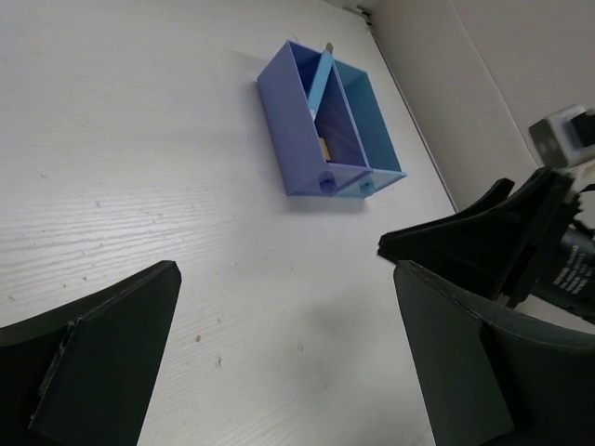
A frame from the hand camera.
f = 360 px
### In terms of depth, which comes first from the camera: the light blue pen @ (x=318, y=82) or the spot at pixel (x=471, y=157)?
light blue pen @ (x=318, y=82)

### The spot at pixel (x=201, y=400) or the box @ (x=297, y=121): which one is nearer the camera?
spot at pixel (x=201, y=400)

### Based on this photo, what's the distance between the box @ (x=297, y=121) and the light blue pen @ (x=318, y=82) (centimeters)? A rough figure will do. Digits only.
7

